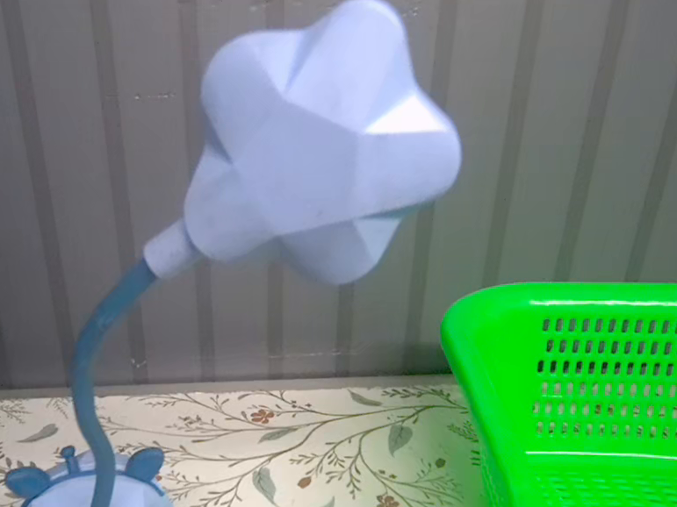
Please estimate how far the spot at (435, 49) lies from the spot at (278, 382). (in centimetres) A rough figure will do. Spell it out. Twenty-four centimetres.
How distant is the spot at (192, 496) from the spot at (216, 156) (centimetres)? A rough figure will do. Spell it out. Twenty-six centimetres.
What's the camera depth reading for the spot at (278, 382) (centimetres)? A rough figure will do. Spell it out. Forty-four centimetres.
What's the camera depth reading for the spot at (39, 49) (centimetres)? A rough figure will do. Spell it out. Thirty-seven centimetres.
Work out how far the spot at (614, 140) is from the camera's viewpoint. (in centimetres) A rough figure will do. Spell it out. Forty-seven centimetres.
